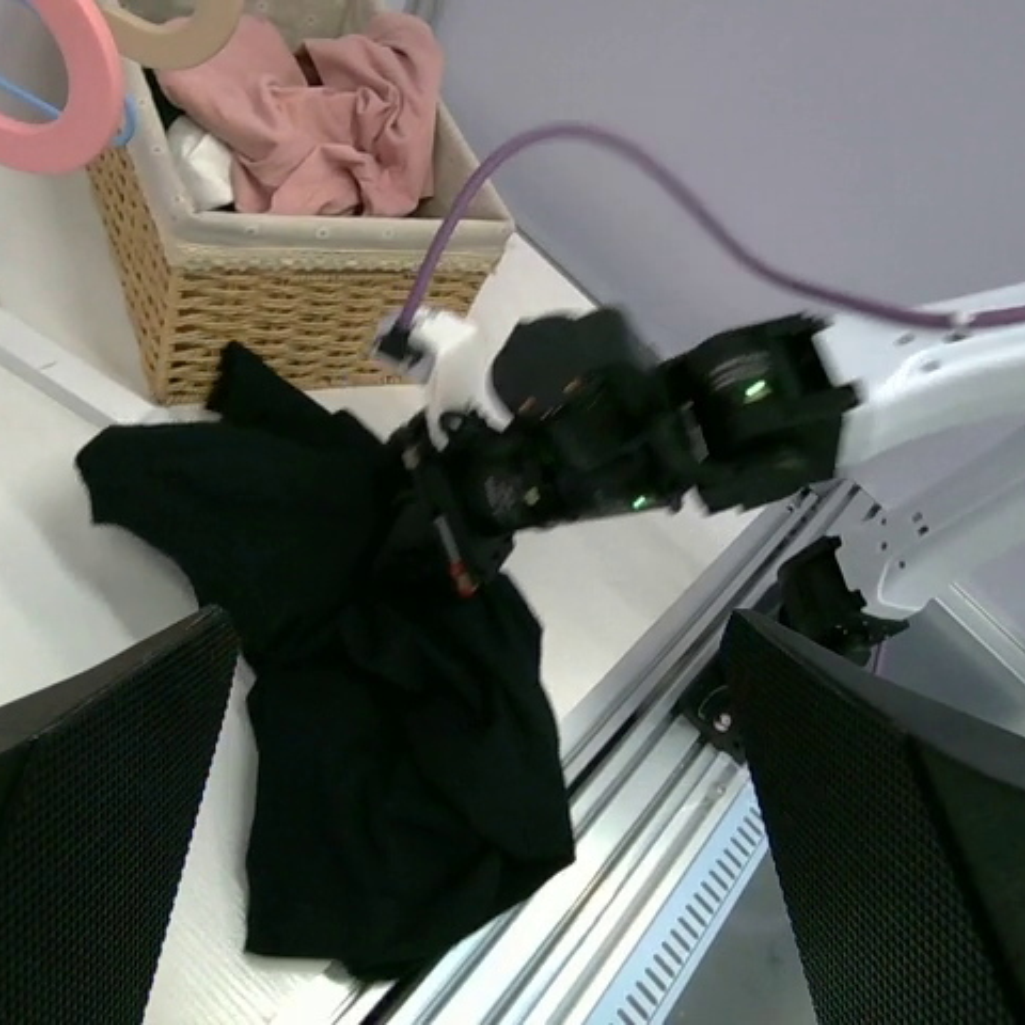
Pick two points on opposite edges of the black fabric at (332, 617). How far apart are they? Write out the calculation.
Actual size ≈ 41.9 cm
Edges: (236, 347), (449, 944)
Size in the image = √((449 − 236)² + (944 − 347)²) = 634 px
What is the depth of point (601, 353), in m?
0.38
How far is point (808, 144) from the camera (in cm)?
78.5
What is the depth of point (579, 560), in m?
0.70
